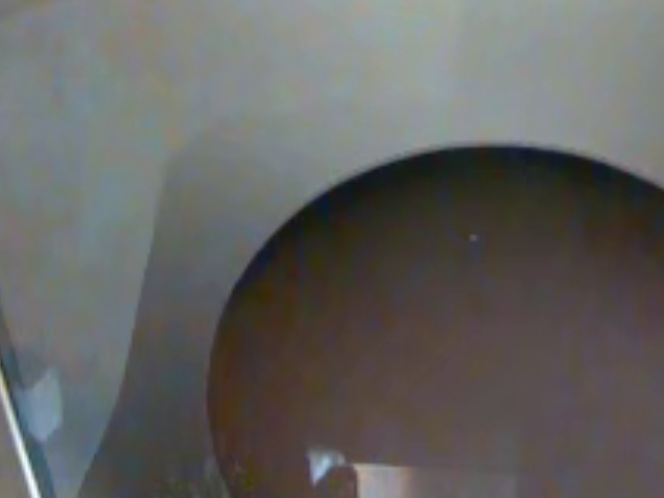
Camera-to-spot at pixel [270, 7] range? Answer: ~68mm
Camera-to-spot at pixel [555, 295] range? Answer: ~71mm
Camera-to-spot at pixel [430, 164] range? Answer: ~70mm
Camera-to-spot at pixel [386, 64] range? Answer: ~67mm
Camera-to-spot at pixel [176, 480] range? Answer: ~83mm
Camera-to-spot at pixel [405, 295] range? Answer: ~74mm
